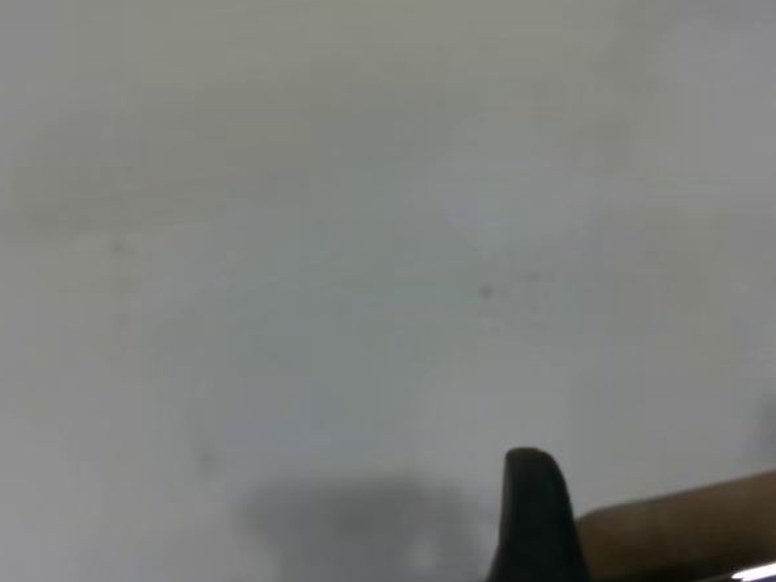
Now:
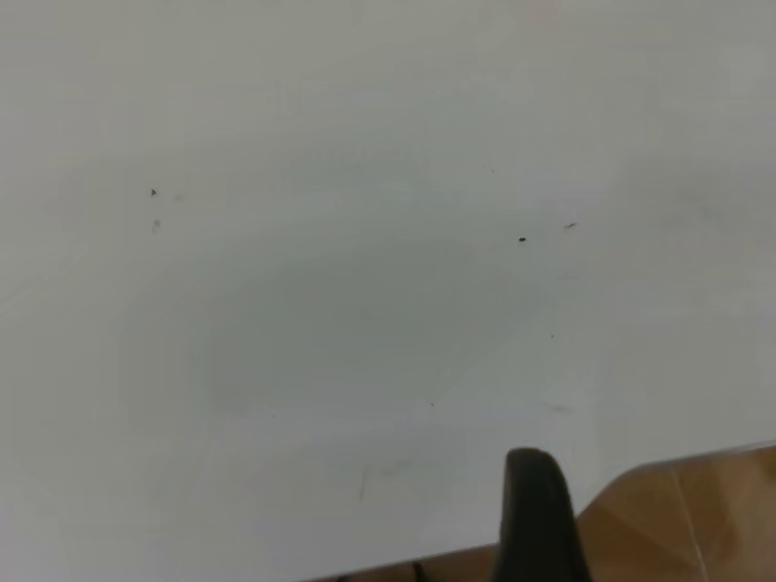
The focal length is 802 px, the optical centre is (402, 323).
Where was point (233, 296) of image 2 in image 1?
[203, 357]
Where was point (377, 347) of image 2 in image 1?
[345, 405]
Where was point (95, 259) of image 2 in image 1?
[63, 322]
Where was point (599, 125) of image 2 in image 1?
[557, 169]
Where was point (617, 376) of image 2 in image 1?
[570, 427]
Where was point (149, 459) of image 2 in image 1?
[133, 522]
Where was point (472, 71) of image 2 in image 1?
[431, 111]
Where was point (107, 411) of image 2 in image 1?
[89, 477]
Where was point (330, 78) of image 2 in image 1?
[288, 120]
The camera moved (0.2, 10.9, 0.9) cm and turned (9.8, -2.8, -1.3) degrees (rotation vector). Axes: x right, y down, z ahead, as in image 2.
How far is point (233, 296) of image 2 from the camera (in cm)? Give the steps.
Match in image 1: (203, 357)
Lens distortion: small
With the camera's turn undone = (203, 357) rotated by (-9.8, 2.8, 1.3) degrees = (238, 491)
Shift in y = 491 - 296 = 195 px
Pixels from centre = 491 - 323 = 168 px
Depth = (focal length * move down - pixels from centre * move ahead) / shift = (802 * 10.9 - 168 * 0.9) / 195 = (8741.8 - 151.2) / 195 = 8590.6 / 195 = 44.1 cm
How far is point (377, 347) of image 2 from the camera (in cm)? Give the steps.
Match in image 1: (345, 405)
Lens distortion: small
With the camera's turn undone = (345, 405) rotated by (-9.8, 2.8, 1.3) degrees = (380, 546)
Shift in y = 546 - 347 = 199 px
Pixels from centre = 546 - 323 = 223 px
Depth = (focal length * move down - pixels from centre * move ahead) / shift = (802 * 10.9 - 223 * 0.9) / 199 = (8741.8 - 200.7) / 199 = 8541.1 / 199 = 42.9 cm
